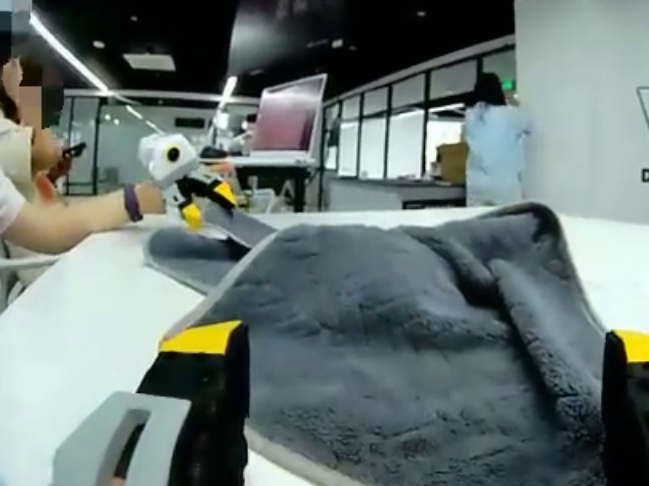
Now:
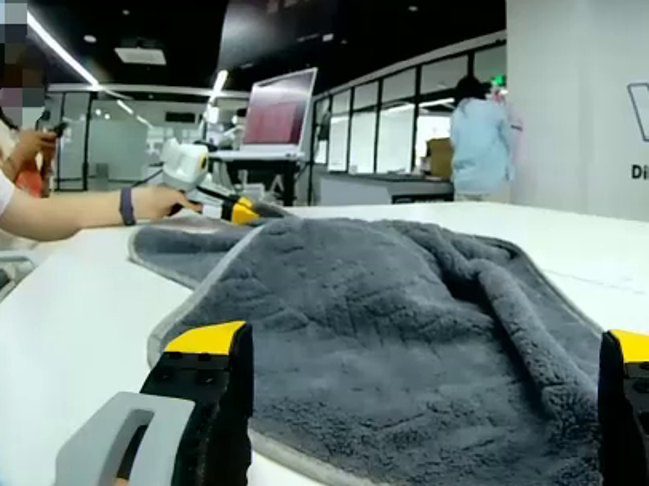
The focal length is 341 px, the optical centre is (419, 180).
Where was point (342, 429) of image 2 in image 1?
[351, 436]
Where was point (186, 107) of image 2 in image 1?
[195, 113]
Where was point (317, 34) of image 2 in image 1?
[326, 40]
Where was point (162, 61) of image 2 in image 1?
[171, 67]
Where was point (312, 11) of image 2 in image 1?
[321, 17]
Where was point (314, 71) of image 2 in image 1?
[323, 77]
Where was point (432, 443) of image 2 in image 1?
[441, 452]
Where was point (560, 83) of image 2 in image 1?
[569, 88]
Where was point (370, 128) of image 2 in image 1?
[380, 134]
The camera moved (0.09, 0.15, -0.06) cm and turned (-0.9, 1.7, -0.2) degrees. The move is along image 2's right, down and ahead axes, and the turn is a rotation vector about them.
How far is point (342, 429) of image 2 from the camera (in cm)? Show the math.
Same point in image 1: (351, 436)
Lens distortion: too large to triangulate
Depth ≈ 10.9 cm
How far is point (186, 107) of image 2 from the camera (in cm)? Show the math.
Same point in image 1: (195, 113)
Lens distortion: too large to triangulate
Depth ≈ 500.1 cm
